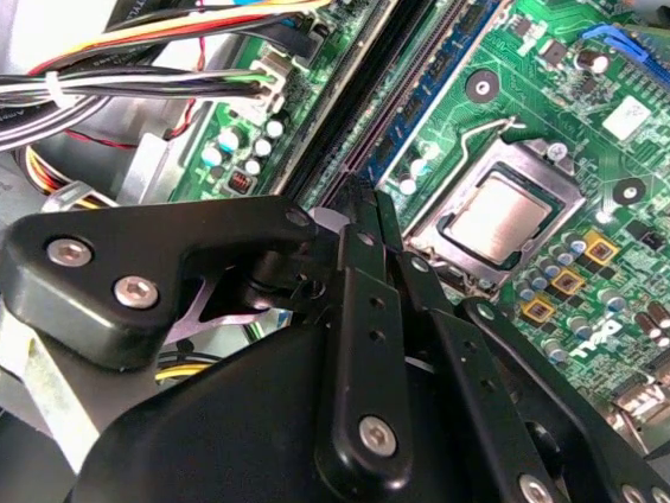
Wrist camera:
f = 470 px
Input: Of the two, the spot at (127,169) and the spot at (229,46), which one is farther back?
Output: The spot at (127,169)
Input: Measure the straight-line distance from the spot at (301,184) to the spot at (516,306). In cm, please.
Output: About 11.4 centimeters
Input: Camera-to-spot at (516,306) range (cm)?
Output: About 21.7 centimeters
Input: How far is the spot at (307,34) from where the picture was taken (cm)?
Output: About 14.2 centimeters
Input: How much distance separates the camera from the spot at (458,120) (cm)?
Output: About 17.6 centimeters
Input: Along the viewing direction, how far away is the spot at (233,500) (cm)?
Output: About 5.7 centimeters
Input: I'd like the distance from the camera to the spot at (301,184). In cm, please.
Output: About 18.7 centimeters
